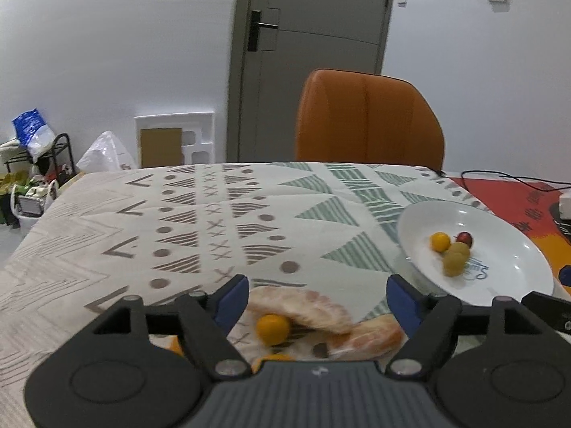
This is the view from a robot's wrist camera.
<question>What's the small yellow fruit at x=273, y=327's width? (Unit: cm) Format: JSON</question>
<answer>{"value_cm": 2.6}</answer>
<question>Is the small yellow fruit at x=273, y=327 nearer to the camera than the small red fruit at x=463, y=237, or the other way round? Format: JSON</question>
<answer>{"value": "small yellow fruit"}</answer>
